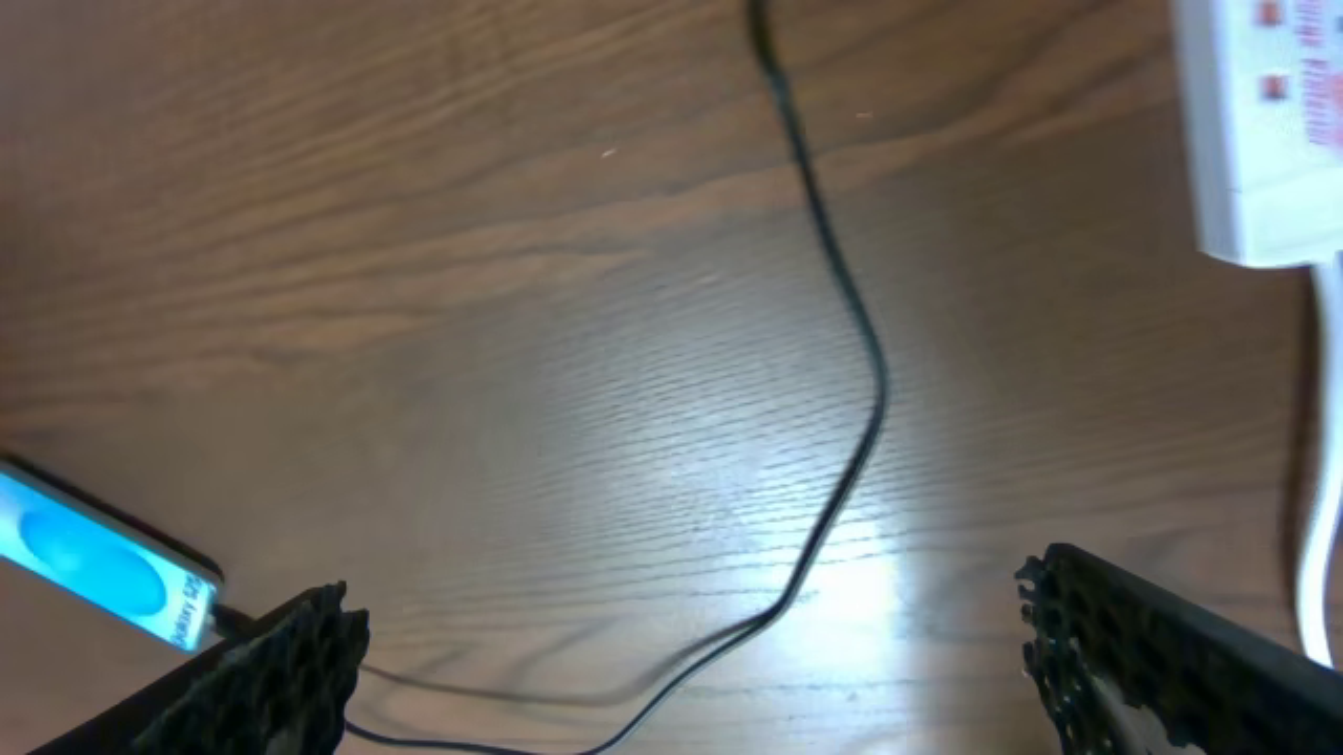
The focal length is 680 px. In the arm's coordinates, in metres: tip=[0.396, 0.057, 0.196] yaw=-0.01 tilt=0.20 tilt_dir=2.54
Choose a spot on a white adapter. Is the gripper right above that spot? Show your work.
White adapter: at (1262, 45)
Where the gripper would land: (748, 308)
Offset right in the picture ≈ 0.153 m
Offset up in the picture ≈ 0.095 m
Picture right, in the arm's axes = (cos(yaw), sin(yaw)) = (cos(-0.01), sin(-0.01)) = (1.000, -0.010)
Picture up, in the arm's axes = (-sin(yaw), cos(yaw)) = (0.010, 1.000)
Move = offset right × picture right + offset up × picture up = 0.153 × (1.000, -0.010) + 0.095 × (0.010, 1.000) = (0.154, 0.093) m
Target = tip + move = (0.396, 0.057) + (0.154, 0.093) = (0.550, 0.150) m
Distance to move = √(0.154² + 0.093²) = 0.180 m
Lined up (within 0.02 m)? 0.180 ≥ 0.02, so no
